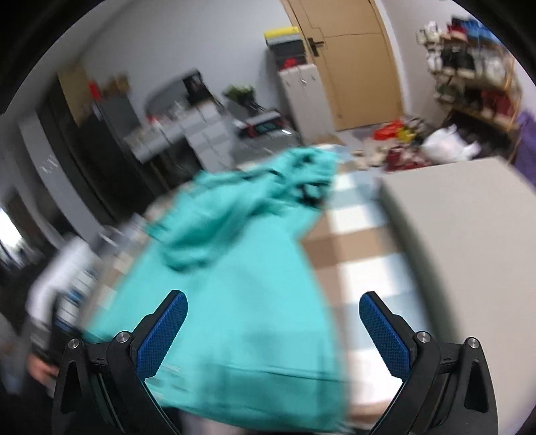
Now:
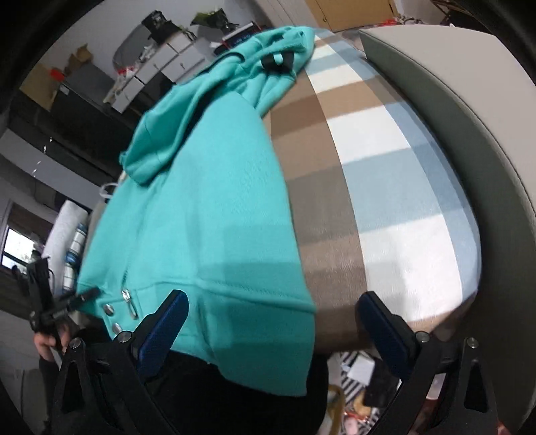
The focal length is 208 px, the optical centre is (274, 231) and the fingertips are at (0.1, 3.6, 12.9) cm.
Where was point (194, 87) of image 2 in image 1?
[237, 196]
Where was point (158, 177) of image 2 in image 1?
[197, 270]
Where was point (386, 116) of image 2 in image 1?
[388, 266]
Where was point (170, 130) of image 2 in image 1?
[212, 230]
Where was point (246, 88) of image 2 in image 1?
[283, 214]
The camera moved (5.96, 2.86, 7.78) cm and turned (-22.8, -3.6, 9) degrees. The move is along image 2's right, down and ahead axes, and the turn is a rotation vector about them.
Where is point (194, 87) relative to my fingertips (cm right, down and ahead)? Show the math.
Same point in image 1: (237, 196)
Lens distortion: too large to triangulate
Depth ≈ 21.3 cm
Right of the camera ≈ -10.7 cm
Down from the camera ≈ -19.3 cm
From the fingertips = (right, down, depth) − fingertips = (-10.7, -19.3, 21.3) − (0.1, 3.6, 12.9) = (-10.8, -22.9, 8.4) cm
Between the fingers? no
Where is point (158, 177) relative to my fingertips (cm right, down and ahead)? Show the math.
Same point in image 1: (197, 270)
Lens distortion: too large to triangulate
Depth ≈ 26.2 cm
Right of the camera ≈ -16.9 cm
Down from the camera ≈ -8.0 cm
From the fingertips = (right, down, depth) − fingertips = (-16.9, -8.0, 26.2) − (0.1, 3.6, 12.9) = (-17.0, -11.6, 13.3) cm
Between the fingers? no
